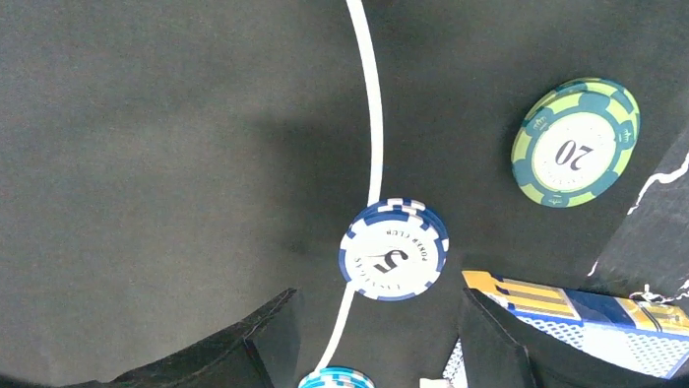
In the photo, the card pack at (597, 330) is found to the right of the gripper.
